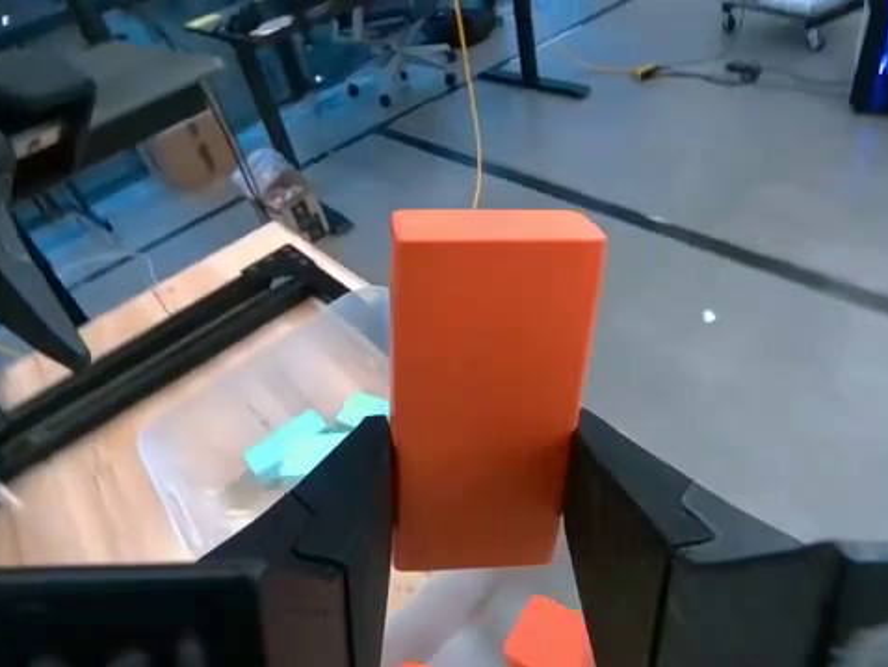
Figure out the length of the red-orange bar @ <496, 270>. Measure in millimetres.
57
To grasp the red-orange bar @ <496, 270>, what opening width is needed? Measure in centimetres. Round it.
3
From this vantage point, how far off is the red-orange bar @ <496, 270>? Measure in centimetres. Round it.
8
